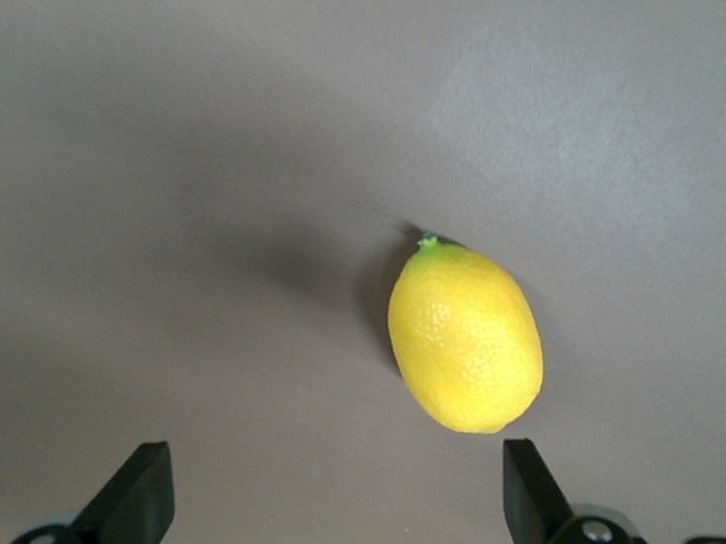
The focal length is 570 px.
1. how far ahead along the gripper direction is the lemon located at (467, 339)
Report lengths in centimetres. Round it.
About 7 centimetres.
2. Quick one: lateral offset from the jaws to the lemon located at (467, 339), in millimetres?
Right: 48 millimetres.
